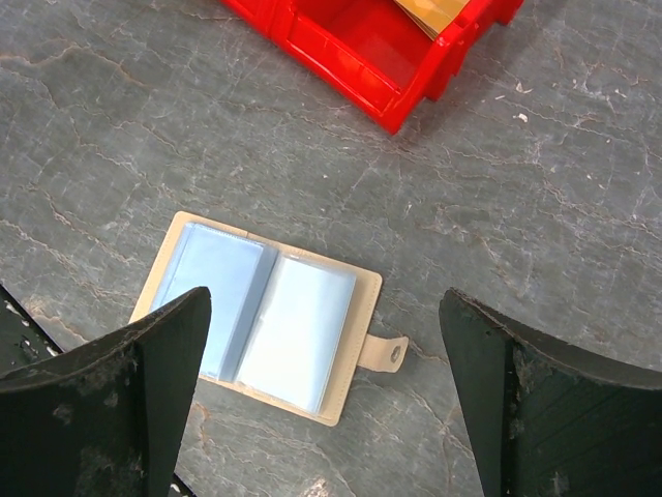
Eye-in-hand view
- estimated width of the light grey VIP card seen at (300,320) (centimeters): 6
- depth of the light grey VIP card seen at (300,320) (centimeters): 27
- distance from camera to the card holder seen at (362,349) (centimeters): 27
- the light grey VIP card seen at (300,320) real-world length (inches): 4
